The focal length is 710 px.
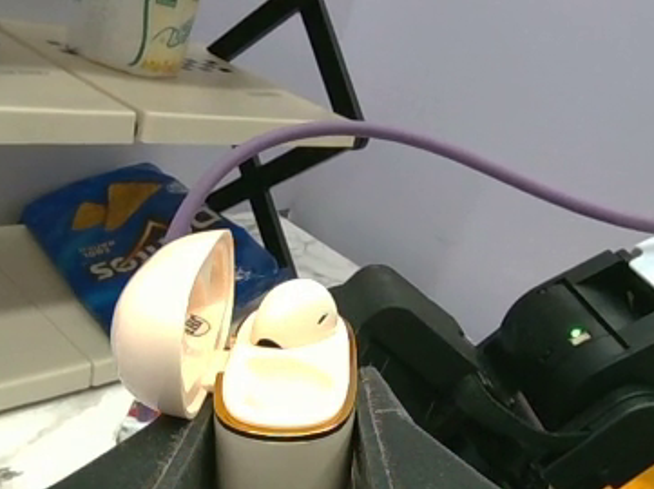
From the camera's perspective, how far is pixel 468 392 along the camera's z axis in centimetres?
27.0

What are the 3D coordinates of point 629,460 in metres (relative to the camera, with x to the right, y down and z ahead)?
(0.115, 0.083, 0.265)

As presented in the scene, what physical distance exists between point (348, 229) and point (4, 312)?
54.3cm

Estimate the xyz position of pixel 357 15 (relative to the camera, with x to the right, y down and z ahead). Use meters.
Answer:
(0.041, -0.309, 0.984)

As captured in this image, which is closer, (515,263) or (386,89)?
(515,263)

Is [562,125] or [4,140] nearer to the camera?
[4,140]

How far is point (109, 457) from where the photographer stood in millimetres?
90

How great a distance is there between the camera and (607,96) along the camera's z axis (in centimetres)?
78.4

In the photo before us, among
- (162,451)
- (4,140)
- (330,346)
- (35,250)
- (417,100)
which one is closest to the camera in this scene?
(162,451)

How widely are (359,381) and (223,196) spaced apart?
2.225ft

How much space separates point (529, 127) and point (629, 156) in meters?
0.120

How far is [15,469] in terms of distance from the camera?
468 mm

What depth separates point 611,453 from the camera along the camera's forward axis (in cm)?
26.2

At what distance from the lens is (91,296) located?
0.626 metres

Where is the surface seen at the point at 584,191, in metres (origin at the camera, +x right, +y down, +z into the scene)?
(0.291, -0.060, 0.810)

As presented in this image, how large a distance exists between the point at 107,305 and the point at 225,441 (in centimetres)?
53.8

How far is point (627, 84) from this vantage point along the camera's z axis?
77.1 cm

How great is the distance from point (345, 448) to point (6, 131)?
15.12 inches

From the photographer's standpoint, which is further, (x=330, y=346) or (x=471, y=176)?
(x=471, y=176)

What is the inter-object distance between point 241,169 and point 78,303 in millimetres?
235

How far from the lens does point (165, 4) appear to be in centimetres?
59.1

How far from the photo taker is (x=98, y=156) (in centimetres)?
79.5

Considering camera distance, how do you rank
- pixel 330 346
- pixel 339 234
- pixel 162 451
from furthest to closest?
pixel 339 234 → pixel 330 346 → pixel 162 451
